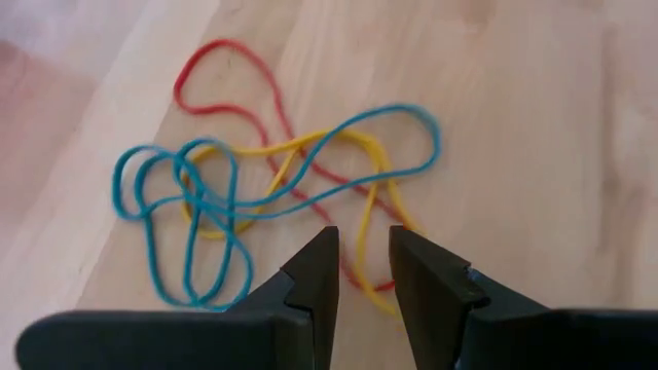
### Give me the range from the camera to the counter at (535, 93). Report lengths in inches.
5.4

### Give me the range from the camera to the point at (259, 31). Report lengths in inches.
6.7

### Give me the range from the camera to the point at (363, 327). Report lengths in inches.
4.6

